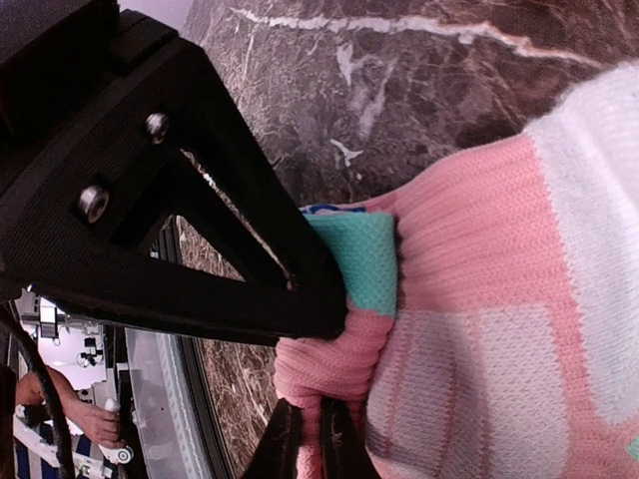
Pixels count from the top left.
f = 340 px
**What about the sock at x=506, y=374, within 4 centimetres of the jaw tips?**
no

